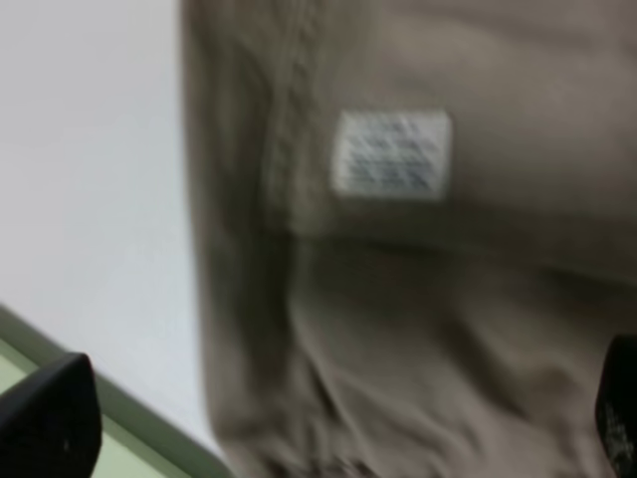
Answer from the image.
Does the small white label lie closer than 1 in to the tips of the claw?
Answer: no
